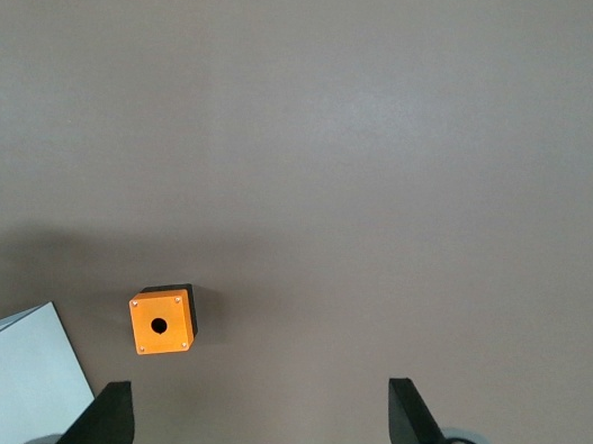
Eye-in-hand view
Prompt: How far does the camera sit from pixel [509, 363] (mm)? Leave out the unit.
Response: 655

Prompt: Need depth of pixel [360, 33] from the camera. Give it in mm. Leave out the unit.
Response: 590

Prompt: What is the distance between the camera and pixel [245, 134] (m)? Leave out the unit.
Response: 0.607

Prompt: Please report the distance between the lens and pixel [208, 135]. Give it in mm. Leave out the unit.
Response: 607

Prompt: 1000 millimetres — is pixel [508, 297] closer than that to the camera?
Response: Yes.

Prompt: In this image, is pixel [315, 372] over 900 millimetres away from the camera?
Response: No.

